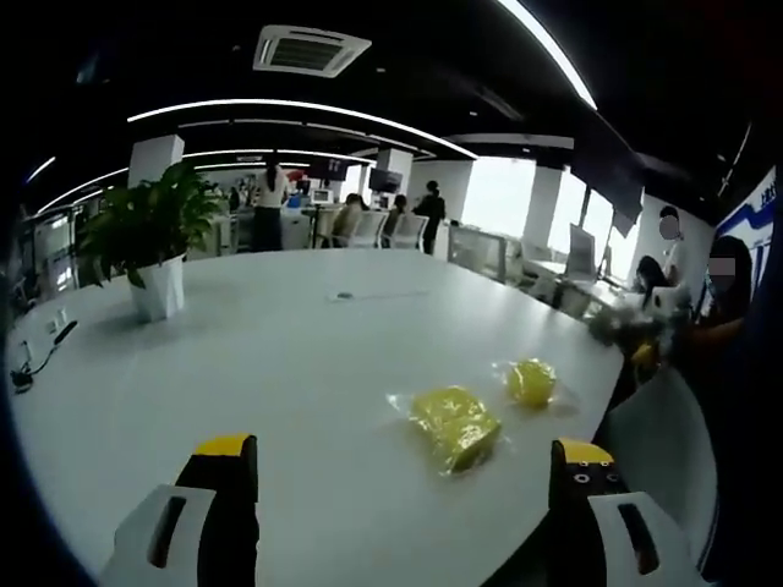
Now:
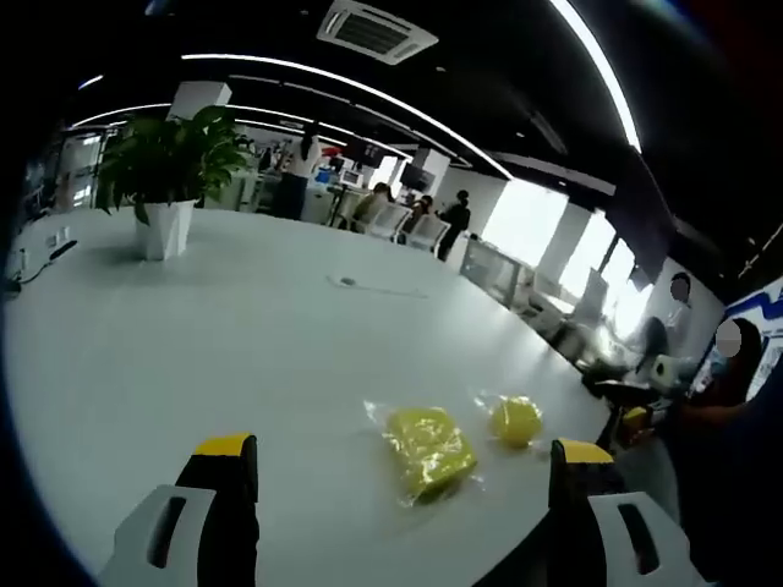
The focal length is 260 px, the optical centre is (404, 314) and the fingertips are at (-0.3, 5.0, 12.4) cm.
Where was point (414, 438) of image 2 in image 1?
[438, 416]
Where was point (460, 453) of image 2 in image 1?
[484, 419]
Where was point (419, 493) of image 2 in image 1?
[454, 462]
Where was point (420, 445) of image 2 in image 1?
[445, 421]
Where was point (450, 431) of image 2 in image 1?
[470, 403]
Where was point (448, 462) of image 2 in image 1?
[476, 428]
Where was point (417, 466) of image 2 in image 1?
[447, 438]
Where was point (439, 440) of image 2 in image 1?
[461, 413]
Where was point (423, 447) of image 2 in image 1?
[448, 422]
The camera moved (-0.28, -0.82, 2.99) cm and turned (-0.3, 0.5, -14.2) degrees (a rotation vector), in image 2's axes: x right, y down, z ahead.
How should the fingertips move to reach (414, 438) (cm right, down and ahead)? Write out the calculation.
Same point in image 1: (438, 416)
Lens distortion: too large to triangulate
Estimated depth ~ 23.3 cm
Right of the camera ~ 1.0 cm
Down from the camera ~ 12.1 cm
From the fingertips = (right, down, depth) - fingertips = (1.0, 12.1, 23.3) - (-0.3, 5.0, 12.4) = (1.3, 7.1, 10.9) cm
Is that point where the fingertips would close? no
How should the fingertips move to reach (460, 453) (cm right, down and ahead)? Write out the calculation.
Same point in image 1: (484, 419)
Lens distortion: too large to triangulate
Estimated depth ~ 23.5 cm
Right of the camera ~ 5.8 cm
Down from the camera ~ 14.2 cm
From the fingertips = (right, down, depth) - fingertips = (5.8, 14.2, 23.5) - (-0.3, 5.0, 12.4) = (6.1, 9.2, 11.1) cm
Is that point where the fingertips would close? no
